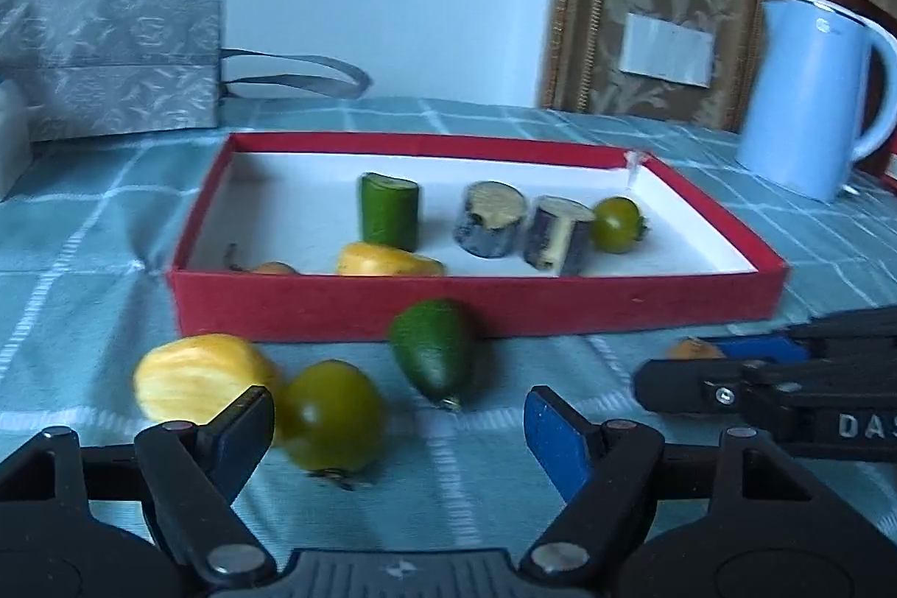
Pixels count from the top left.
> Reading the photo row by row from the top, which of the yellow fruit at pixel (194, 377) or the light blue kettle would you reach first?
the light blue kettle
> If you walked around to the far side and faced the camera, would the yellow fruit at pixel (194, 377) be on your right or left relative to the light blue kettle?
right
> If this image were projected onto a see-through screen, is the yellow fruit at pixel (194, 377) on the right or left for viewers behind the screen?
right
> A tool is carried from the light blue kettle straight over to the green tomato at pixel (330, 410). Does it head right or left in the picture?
left
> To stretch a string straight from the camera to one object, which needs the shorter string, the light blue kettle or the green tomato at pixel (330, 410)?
the green tomato
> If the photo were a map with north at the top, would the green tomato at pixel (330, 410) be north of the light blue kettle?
no
